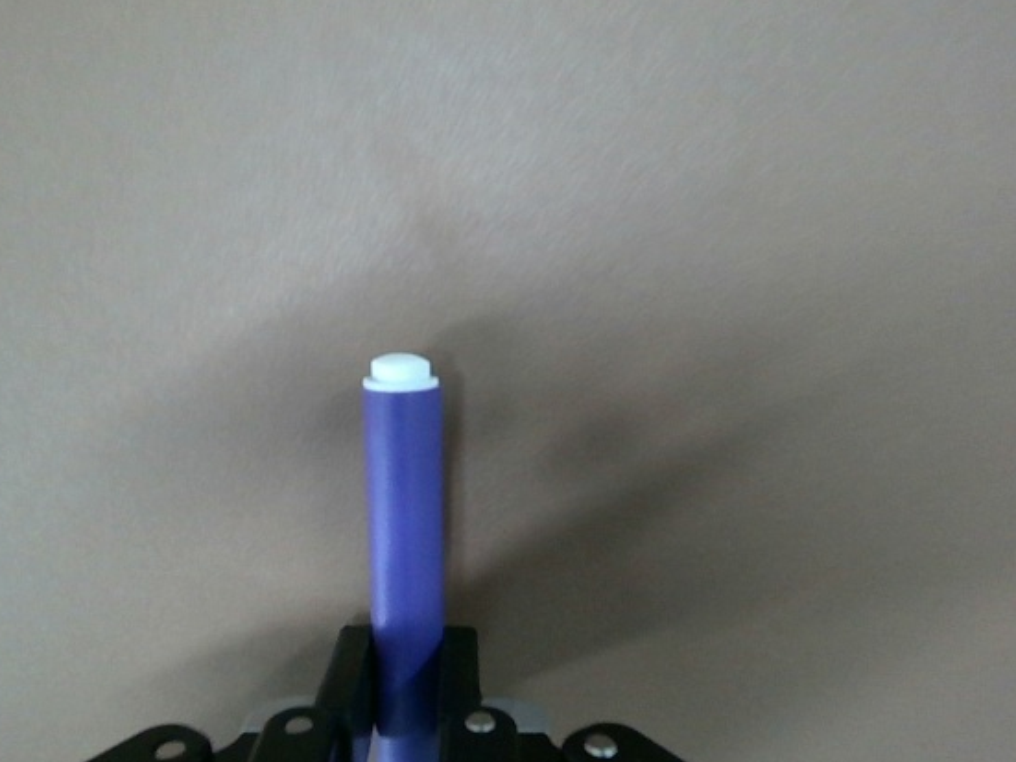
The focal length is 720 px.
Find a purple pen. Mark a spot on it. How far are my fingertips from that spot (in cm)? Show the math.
Where the fingertips would meet: at (405, 669), depth ≈ 16.4 cm
Purple pen: at (401, 390), depth ≈ 13.0 cm
Forward = object depth - fingertip depth = 13.0 - 16.4 = -3.4 cm
Right of the fingertips ≈ 0.1 cm
Down from the fingertips ≈ -6.4 cm
Total distance = √(forward² + right² + down²) = √((-3.4)² + 0.1² + (-6.4)²) = 7.2 cm
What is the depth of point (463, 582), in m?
0.158
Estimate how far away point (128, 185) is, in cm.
14.7
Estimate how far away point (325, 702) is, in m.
0.128
